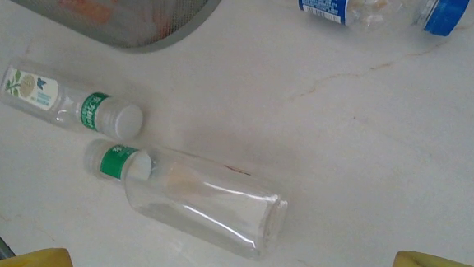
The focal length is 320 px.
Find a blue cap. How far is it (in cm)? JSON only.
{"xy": [454, 1], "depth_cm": 21.9}
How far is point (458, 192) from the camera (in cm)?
24.3
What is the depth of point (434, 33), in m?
0.236
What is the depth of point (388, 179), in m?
0.260
